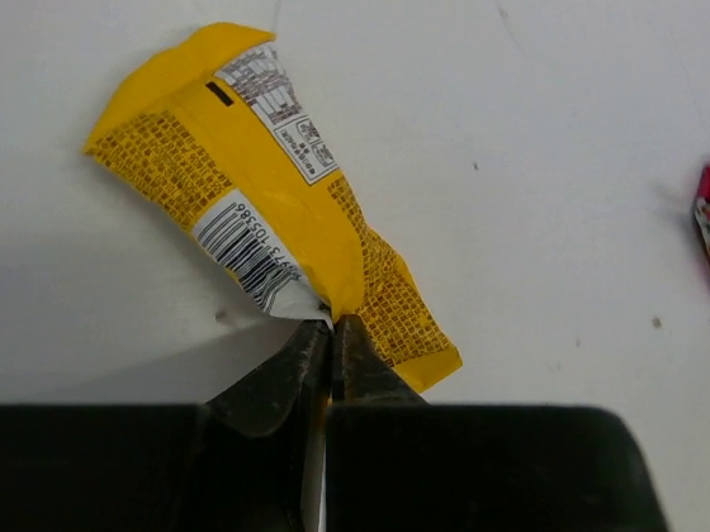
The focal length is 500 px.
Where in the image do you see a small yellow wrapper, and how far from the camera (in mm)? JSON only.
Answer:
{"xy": [263, 190], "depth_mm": 123}

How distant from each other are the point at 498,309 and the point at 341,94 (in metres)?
0.10

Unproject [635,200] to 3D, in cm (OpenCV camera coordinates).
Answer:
(13.3, -3.1, 23.5)

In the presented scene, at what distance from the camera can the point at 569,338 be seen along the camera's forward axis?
20.8 cm

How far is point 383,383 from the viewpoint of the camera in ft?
0.30

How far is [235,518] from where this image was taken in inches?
1.81

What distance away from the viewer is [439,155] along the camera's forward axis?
0.19 metres

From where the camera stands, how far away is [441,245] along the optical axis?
0.18 meters

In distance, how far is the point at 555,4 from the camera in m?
0.22

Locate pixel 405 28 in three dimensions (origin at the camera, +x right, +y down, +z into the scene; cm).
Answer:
(1.9, -8.9, 18.6)

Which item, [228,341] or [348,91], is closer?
[228,341]

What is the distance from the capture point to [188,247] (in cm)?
14.6

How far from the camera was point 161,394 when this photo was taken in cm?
13.9

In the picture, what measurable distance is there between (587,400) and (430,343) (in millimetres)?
99

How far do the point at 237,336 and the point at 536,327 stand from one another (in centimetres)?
12.1

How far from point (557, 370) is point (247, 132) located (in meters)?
0.15

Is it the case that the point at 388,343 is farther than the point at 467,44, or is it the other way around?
the point at 467,44

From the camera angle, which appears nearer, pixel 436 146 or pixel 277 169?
pixel 277 169
